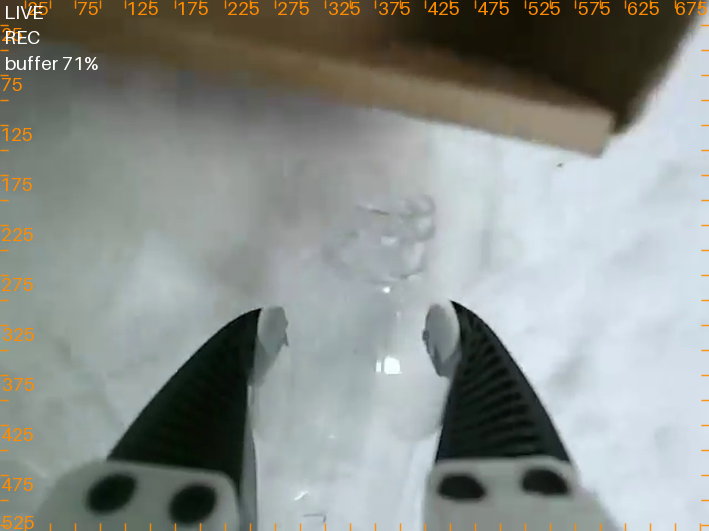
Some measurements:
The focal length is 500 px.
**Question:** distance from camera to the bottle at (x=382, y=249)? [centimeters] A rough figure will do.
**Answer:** 13 centimetres, roughly.

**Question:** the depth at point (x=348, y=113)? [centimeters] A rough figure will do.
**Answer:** I'd estimate 12 centimetres.

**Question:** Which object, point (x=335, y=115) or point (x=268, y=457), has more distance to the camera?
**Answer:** That would be point (x=268, y=457).

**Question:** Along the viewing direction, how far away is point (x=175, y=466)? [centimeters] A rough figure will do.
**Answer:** It's about 8 centimetres away.

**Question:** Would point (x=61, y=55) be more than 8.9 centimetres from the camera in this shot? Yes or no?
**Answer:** Yes

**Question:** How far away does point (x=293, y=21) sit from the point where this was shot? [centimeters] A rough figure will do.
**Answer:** Depth: 11 centimetres.

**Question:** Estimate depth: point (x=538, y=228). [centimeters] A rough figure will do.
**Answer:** The depth is 13 centimetres.

